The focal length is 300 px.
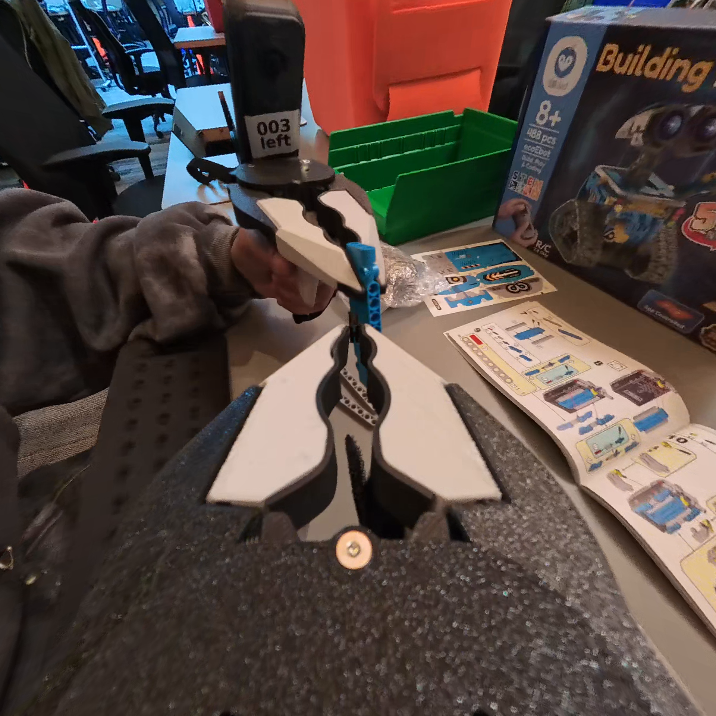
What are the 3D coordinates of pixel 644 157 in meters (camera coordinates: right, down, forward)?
(0.271, -0.190, 0.284)

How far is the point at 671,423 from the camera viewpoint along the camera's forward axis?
25.3 centimetres

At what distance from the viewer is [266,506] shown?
6.2 cm

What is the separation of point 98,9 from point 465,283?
592.0 cm

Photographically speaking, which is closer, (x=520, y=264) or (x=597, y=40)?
(x=597, y=40)

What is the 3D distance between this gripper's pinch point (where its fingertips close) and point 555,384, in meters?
0.223

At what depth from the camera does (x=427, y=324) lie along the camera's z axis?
350 millimetres

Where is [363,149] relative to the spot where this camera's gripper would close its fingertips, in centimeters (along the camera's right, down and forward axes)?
(1.0, -34.6, 36.9)

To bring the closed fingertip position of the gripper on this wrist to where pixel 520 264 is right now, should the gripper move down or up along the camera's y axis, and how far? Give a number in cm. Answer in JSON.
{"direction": "up", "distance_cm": 11.4}

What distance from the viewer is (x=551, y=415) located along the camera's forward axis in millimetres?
251

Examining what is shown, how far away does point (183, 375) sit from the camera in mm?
286

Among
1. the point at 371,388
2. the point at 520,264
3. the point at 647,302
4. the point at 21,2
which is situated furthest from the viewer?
the point at 21,2

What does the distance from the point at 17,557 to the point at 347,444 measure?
249 mm

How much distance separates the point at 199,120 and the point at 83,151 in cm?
35.5

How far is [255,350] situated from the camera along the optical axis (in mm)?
331

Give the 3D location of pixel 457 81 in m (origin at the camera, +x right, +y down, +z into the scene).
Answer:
(0.179, -0.495, 0.538)

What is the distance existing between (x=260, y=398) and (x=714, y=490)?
1.054 ft

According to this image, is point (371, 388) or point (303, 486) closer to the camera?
point (303, 486)

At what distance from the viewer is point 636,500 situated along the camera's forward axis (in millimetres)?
213

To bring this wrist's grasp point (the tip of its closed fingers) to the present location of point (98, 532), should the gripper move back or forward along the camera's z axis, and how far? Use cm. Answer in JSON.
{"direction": "forward", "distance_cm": 4.9}

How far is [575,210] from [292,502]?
45.2cm

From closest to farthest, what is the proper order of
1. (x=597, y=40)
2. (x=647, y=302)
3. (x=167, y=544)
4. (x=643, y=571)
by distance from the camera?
(x=167, y=544) < (x=643, y=571) < (x=597, y=40) < (x=647, y=302)

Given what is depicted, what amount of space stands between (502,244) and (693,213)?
20.3cm

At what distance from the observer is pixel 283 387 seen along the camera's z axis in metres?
0.094

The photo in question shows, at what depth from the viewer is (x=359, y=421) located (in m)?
0.274

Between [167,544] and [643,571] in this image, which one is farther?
[643,571]

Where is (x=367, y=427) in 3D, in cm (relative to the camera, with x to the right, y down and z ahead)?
(0.9, 6.2, 27.0)
